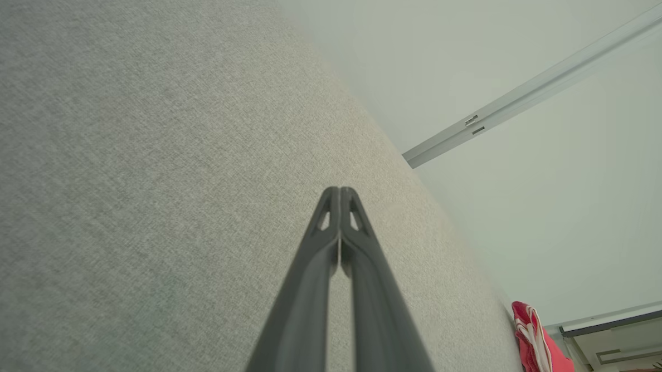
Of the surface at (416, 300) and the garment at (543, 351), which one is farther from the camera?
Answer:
the garment at (543, 351)
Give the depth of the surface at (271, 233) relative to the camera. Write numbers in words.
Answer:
one hundred ninety-five millimetres
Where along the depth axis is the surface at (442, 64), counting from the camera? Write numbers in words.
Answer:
six hundred eighty-two millimetres
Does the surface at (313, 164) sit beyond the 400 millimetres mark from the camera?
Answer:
nope
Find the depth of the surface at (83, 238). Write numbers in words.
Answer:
one hundred twenty-four millimetres
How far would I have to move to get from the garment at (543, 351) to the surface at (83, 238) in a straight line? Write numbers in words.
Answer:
six hundred forty-nine millimetres
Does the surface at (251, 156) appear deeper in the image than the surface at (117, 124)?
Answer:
yep
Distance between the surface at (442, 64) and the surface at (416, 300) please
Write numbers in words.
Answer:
six hundred eighteen millimetres
